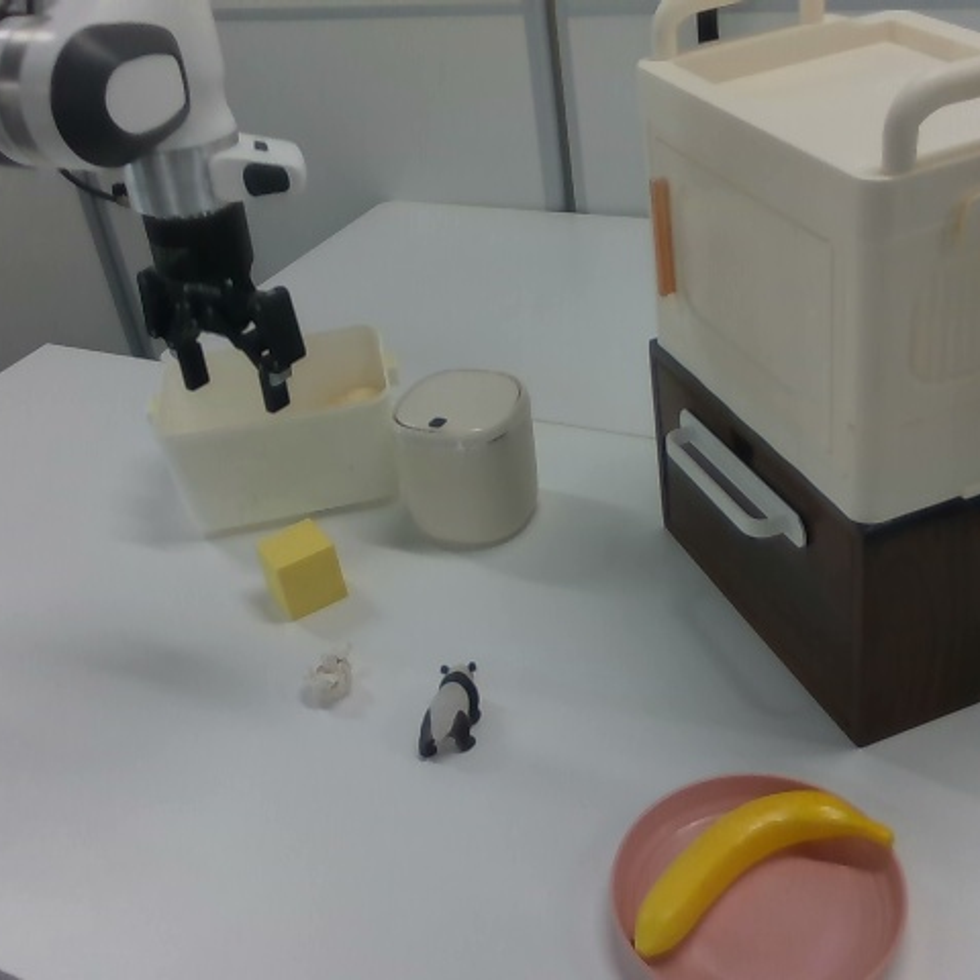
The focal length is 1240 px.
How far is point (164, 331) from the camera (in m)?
1.019
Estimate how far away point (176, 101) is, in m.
0.823
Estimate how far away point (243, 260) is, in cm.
94.1
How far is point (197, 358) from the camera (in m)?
1.030
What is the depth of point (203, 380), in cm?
104.2
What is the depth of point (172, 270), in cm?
92.5
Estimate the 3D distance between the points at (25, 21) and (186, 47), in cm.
10.4
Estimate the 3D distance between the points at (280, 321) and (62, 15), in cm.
25.8
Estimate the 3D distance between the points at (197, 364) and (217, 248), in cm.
14.3
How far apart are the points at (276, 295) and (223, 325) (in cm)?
5.3
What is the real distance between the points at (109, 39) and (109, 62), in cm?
1.7
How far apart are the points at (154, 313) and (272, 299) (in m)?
0.134
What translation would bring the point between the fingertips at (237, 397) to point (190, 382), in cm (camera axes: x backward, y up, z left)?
-1.2, 1.3, 4.2
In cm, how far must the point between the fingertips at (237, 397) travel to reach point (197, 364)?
4.8
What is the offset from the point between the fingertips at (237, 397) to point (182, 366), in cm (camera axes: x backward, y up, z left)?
-0.3, 2.6, 4.6
